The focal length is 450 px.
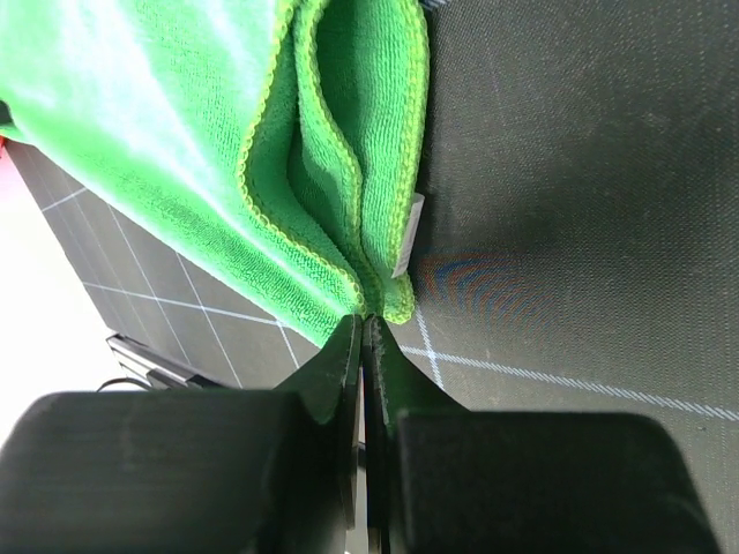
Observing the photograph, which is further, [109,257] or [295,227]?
[109,257]

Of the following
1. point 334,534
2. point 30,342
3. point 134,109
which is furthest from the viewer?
point 30,342

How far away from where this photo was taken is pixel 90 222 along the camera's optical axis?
44.6cm

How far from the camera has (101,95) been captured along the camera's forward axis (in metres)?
0.212

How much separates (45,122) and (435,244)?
0.832 feet

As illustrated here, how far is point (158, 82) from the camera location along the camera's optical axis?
0.168m

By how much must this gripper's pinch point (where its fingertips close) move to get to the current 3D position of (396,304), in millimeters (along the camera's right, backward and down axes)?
(11, -5, -9)

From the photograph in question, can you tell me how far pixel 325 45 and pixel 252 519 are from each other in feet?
0.404

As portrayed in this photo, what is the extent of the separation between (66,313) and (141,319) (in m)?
0.287

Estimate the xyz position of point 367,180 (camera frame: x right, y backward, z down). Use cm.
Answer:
(-0.1, -13.5, -2.9)

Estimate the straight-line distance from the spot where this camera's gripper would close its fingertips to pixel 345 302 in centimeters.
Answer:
1.1

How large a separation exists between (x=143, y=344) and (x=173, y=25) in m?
0.483

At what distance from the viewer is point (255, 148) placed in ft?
0.458

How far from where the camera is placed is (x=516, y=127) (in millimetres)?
109

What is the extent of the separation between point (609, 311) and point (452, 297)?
0.049 m

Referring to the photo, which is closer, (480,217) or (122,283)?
(480,217)

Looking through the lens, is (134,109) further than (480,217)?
Yes

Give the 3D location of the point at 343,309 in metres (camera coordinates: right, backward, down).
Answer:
(-0.009, -0.154, 0.011)

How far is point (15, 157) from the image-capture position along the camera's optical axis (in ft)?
1.878

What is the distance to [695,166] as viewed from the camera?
8.8 centimetres

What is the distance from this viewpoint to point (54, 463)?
0.031 meters

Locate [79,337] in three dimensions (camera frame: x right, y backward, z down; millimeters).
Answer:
(-451, -691, 94)

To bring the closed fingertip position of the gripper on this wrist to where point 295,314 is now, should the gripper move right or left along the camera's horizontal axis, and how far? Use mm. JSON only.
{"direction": "left", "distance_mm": 27}

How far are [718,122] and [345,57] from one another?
8.8cm

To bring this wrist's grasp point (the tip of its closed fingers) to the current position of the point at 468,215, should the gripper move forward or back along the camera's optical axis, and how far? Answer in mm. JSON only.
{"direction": "back", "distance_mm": 19}

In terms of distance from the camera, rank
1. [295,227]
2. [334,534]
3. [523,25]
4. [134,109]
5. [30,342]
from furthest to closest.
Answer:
[30,342] > [134,109] > [295,227] > [523,25] > [334,534]

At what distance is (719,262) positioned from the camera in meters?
0.092
